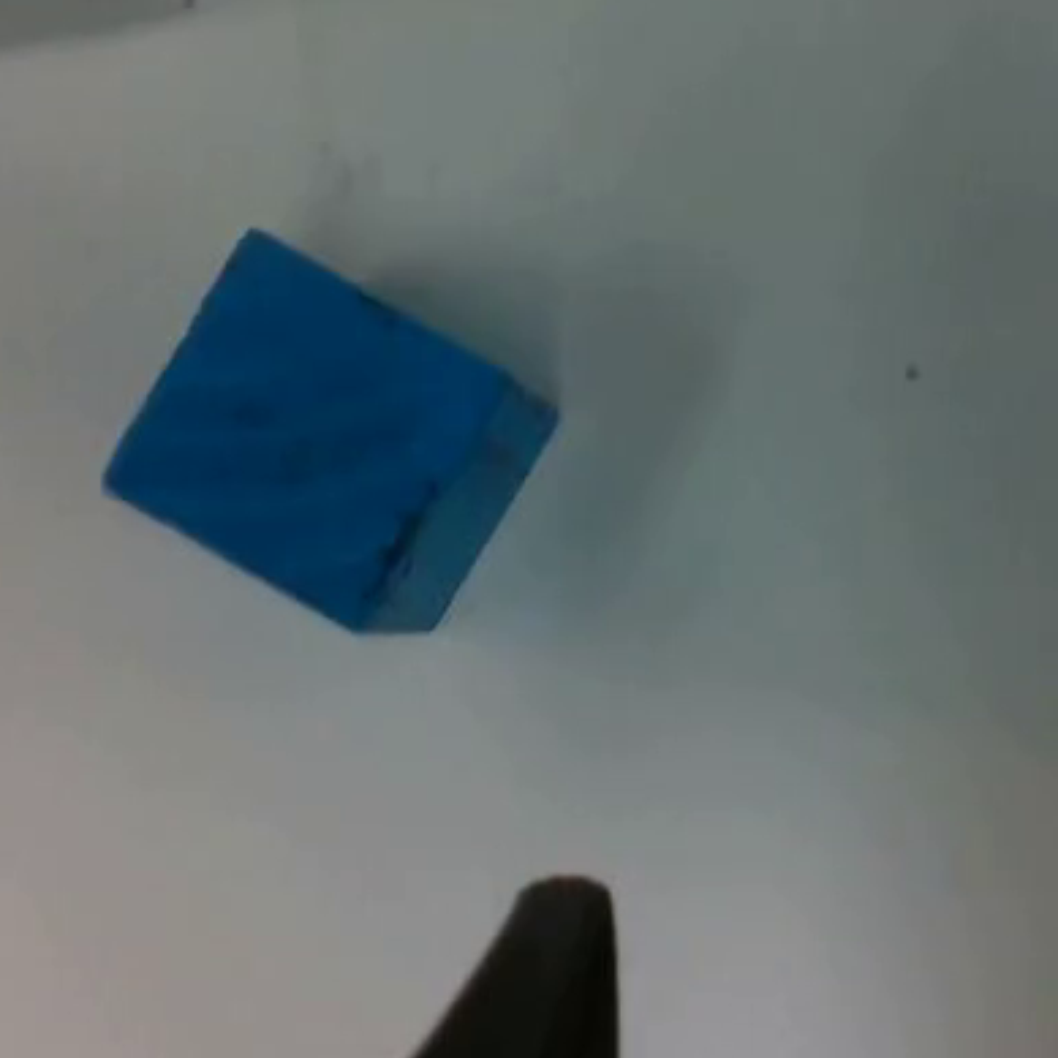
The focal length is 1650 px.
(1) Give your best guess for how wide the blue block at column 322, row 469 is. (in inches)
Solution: It's about 2.5 inches across.
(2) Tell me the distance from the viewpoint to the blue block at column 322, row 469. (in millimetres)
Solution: It's roughly 261 millimetres from the lens.
